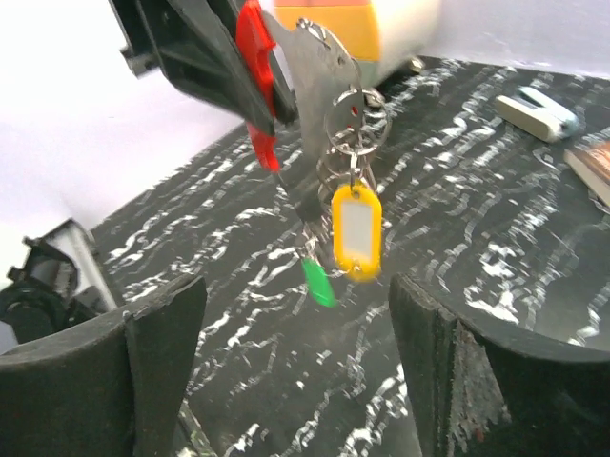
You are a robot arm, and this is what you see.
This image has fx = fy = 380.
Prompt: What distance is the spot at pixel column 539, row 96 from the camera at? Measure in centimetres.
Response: 50.9 centimetres

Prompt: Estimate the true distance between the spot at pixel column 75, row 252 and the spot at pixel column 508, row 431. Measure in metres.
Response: 0.717 metres

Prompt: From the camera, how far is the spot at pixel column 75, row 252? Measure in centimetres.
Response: 63.9 centimetres

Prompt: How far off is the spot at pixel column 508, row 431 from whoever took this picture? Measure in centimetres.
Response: 6.7 centimetres

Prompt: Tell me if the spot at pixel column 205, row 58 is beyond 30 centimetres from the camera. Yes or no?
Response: No

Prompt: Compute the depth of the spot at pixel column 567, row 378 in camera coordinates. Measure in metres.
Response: 0.050 metres

